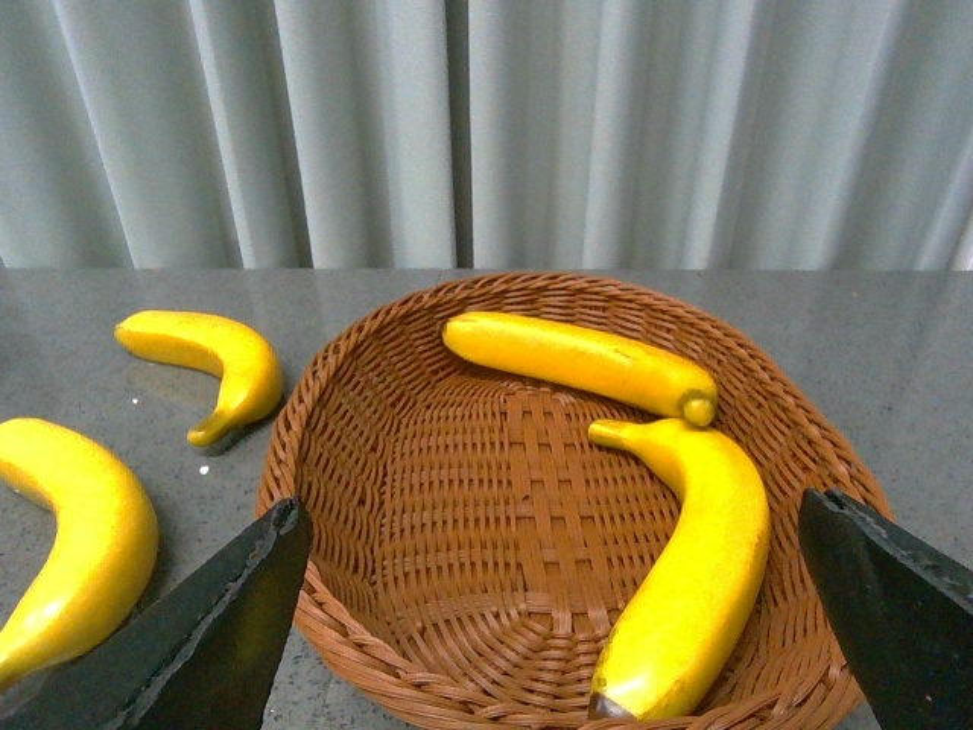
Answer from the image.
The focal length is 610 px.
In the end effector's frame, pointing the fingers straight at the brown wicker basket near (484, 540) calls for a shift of 10 mm left and 150 mm down.
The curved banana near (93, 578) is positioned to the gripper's left.
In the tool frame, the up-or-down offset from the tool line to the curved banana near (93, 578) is 128 mm down.
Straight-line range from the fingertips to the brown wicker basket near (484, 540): 205 mm.
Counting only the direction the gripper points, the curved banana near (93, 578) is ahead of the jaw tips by 95 mm.
